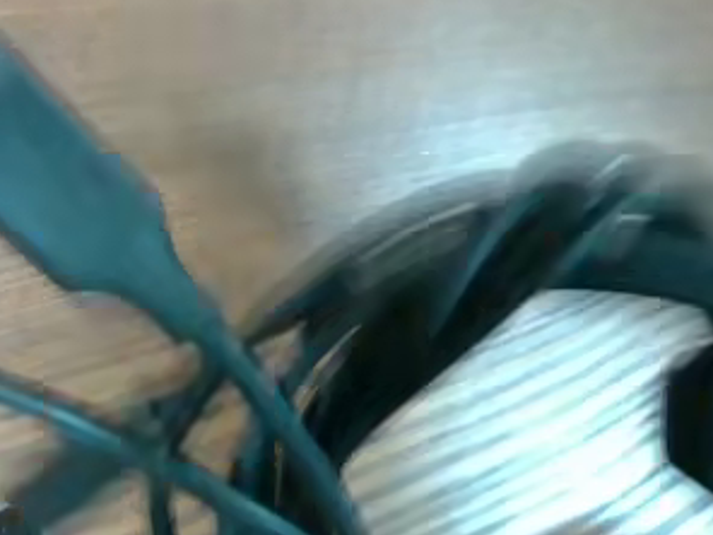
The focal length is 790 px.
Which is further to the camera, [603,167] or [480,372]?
[603,167]

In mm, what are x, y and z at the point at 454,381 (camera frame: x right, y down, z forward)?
(34, 39, 263)

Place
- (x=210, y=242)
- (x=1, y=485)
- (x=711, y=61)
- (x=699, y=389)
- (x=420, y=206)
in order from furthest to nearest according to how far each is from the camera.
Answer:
(x=711, y=61), (x=420, y=206), (x=210, y=242), (x=1, y=485), (x=699, y=389)

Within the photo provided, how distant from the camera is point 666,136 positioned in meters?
0.310

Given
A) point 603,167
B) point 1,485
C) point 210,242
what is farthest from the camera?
point 603,167

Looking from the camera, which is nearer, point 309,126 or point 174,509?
point 174,509

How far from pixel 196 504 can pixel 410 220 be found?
0.109 meters

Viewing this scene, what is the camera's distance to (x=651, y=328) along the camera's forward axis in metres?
0.305

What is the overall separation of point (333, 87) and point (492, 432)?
5.05 inches

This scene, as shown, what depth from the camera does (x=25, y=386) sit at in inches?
8.15

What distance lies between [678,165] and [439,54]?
119 millimetres

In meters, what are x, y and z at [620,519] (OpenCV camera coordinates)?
(0.103, 0.099, 0.296)

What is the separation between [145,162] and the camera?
0.725 ft

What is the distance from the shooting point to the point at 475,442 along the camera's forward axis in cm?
26.7

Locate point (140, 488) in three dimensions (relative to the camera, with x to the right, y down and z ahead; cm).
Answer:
(-5.8, 6.0, 21.9)

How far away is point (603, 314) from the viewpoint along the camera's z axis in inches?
11.54

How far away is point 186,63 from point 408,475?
0.473ft

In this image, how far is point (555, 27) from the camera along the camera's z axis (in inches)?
11.23

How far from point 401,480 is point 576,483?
0.250 ft

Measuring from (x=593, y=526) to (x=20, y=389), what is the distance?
206 mm

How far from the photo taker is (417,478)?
0.256m

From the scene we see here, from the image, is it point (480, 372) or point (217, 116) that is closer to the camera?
point (217, 116)

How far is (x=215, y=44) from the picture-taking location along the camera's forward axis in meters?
0.230
